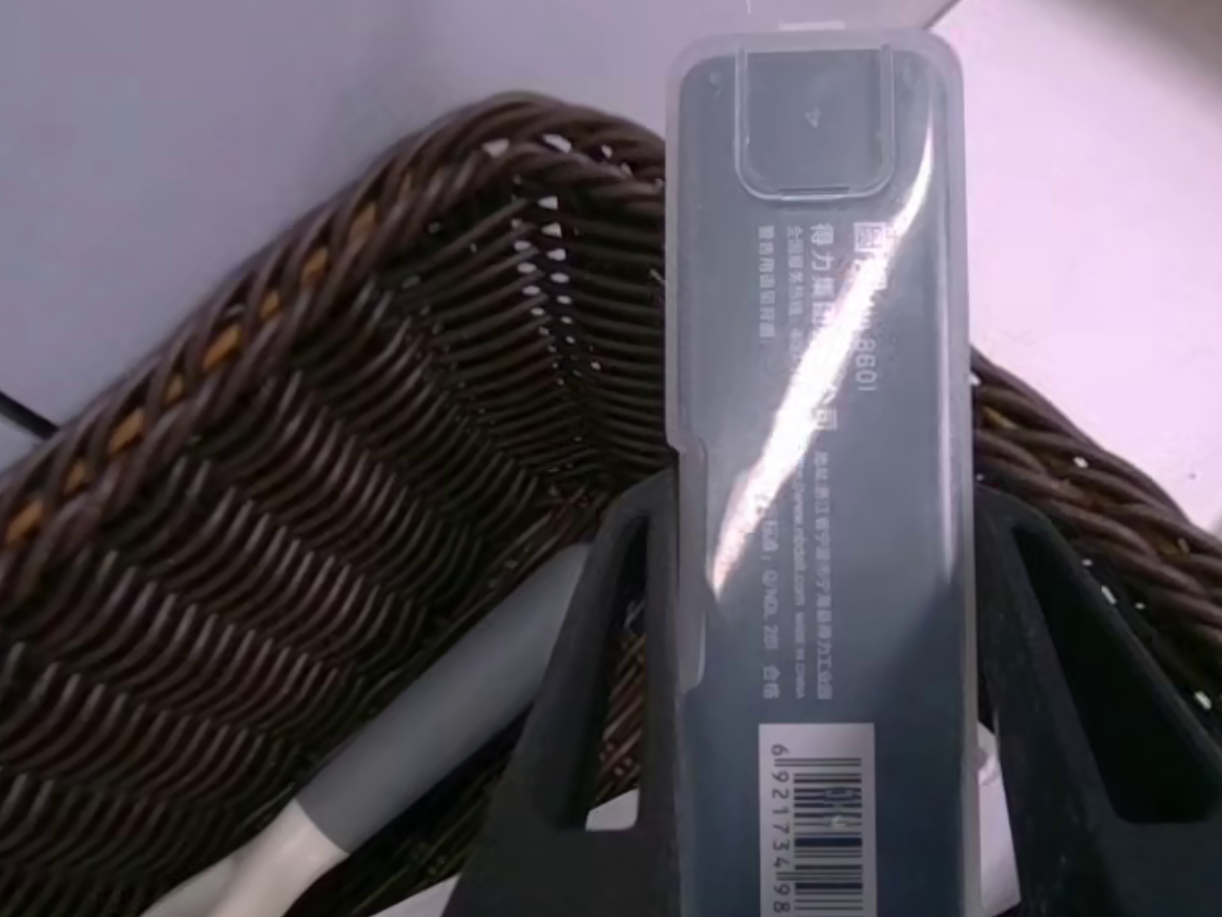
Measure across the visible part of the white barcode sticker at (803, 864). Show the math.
Physical size: about 1.6 cm
Endpoints: (760, 865), (874, 864)
Apparent size = sqrt((874 - 760)^2 + (865 - 864)^2) = 114 px
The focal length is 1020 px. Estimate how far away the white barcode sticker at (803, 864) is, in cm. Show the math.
Depth = focal length * physical size / apparent size = 1020 * 1.6 / 114 = 14.3 cm
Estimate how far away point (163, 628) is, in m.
0.190
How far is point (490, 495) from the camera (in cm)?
24.5
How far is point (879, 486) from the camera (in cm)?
15.3
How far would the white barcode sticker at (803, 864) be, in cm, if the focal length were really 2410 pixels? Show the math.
Depth = focal length * physical size / apparent size = 2410 * 1.6 / 114 = 33.8 cm
